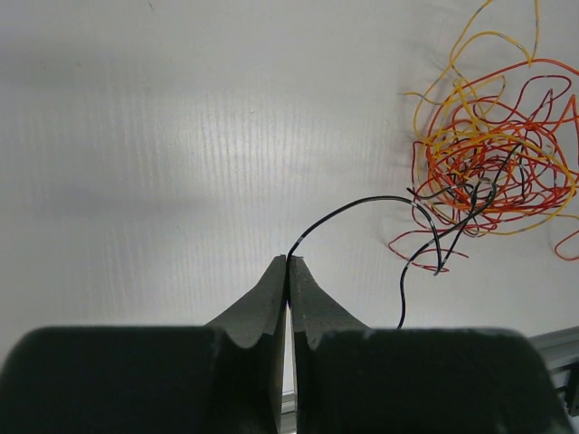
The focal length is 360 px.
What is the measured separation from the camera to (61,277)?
206 millimetres

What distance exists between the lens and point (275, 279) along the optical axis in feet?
0.354

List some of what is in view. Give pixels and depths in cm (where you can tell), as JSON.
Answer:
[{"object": "dark grey wire", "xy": [350, 205]}, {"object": "knot", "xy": [492, 149], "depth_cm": 26.6}]

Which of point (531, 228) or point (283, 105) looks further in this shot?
point (531, 228)

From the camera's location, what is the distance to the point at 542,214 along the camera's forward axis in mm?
321

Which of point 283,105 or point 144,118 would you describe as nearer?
point 144,118

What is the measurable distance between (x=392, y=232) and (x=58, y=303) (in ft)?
0.770

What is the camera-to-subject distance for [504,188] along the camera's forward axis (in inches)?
11.05

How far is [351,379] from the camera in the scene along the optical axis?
27mm

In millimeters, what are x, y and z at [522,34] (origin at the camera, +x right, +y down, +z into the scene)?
(195, -150, 262)

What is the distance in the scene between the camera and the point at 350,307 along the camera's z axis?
0.920 feet

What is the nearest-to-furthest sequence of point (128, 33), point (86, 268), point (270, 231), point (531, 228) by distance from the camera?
point (128, 33)
point (86, 268)
point (270, 231)
point (531, 228)

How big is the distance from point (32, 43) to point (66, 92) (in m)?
0.026

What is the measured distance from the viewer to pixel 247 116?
0.217 m

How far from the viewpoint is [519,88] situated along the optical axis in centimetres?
27.5

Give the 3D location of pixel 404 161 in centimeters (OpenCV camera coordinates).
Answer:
(9.7, -4.9, 26.1)

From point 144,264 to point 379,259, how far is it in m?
0.175

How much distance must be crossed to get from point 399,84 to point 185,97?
149 mm
